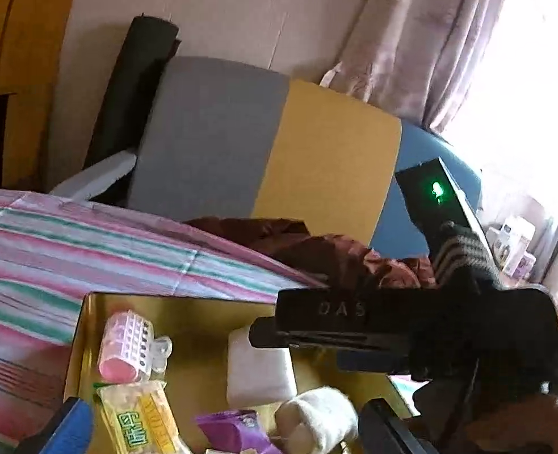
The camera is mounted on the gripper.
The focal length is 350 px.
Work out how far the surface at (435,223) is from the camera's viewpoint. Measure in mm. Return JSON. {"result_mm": 156}
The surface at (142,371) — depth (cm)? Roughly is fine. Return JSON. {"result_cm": 24}
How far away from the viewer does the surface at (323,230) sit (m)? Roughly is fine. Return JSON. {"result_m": 1.04}
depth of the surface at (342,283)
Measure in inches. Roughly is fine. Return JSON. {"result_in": 20}
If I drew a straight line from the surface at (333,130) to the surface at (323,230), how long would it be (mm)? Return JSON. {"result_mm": 302}
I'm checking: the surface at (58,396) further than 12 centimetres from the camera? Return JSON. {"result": true}
